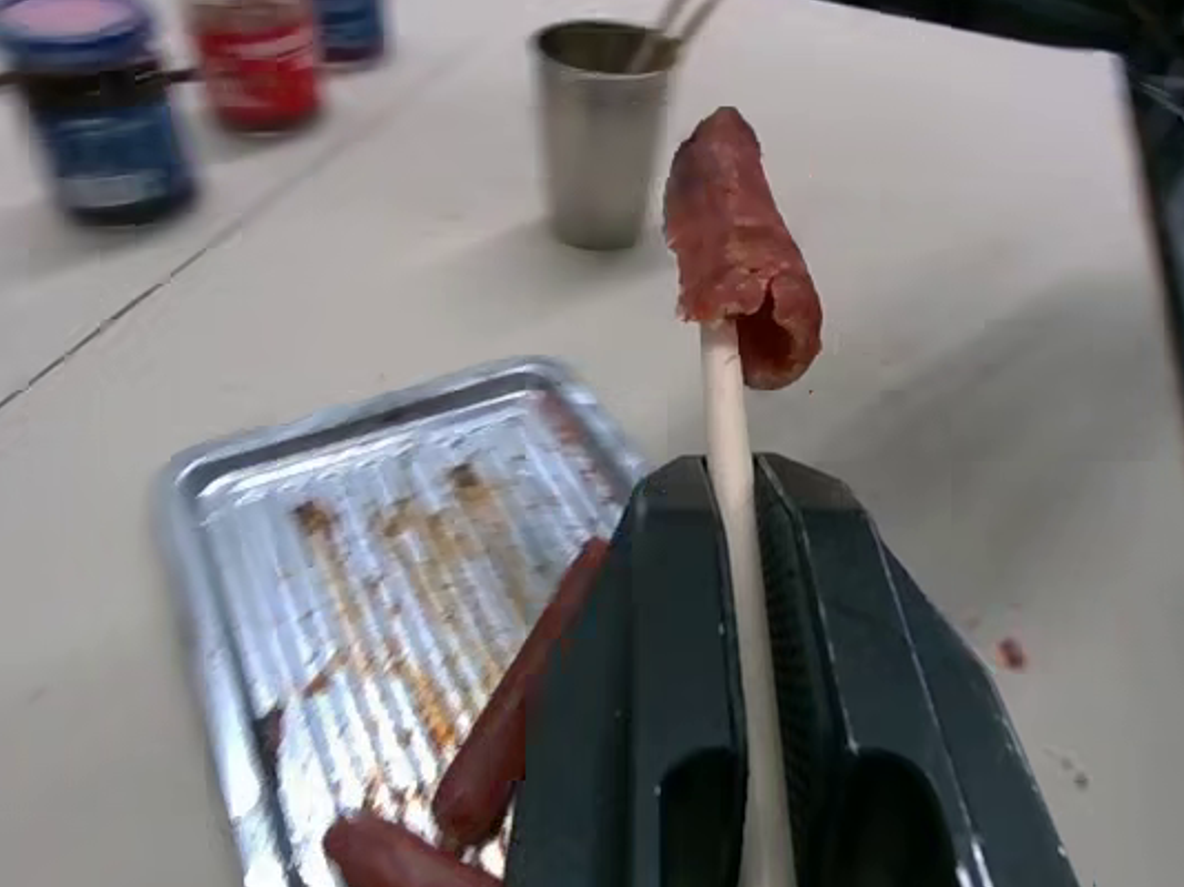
[request] Hey, which is nearer the camera, the metal cup or the sausage at x=486, y=768? Answer in a sentence.
[reply] The nearer to the camera, of the metal cup and the sausage at x=486, y=768, is the sausage.
[request] the metal cup how wide
Answer in a sentence.
[reply] The physical width of the metal cup comes out to 5.0 cm.
[request] Whats the length of the metal cup
Answer in a sentence.
[reply] Based on the photo, the length of the metal cup is estimated at 10.0 cm.
